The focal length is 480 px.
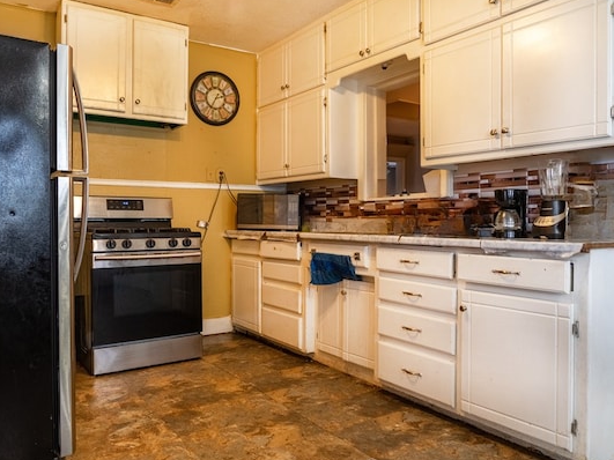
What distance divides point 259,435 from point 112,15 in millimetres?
3035

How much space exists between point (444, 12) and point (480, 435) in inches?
86.9

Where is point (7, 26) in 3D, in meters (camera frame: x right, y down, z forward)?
(-2.12, -1.45, 3.37)

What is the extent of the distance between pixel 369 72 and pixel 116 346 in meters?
2.52

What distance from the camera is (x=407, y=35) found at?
9.62ft

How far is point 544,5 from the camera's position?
228 centimetres

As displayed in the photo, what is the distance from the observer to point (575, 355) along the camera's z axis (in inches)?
74.8

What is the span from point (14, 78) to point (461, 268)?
6.64ft

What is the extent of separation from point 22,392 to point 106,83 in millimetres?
2379

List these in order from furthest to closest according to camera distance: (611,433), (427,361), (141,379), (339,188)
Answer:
1. (339,188)
2. (141,379)
3. (427,361)
4. (611,433)

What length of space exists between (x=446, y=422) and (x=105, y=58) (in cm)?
322

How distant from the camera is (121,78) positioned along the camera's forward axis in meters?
3.50

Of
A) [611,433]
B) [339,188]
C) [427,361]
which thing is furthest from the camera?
[339,188]

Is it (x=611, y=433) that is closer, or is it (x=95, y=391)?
(x=611, y=433)

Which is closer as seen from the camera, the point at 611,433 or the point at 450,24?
the point at 611,433

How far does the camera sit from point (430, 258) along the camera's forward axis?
244 centimetres

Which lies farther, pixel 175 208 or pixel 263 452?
pixel 175 208

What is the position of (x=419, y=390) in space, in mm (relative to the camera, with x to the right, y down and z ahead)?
(574, 822, 2496)

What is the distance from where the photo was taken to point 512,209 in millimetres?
2482

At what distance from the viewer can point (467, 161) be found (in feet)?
8.79

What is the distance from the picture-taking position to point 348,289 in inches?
120

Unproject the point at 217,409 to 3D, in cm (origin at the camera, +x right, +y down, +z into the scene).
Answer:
(-47, 95, 253)

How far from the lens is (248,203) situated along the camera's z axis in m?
4.05
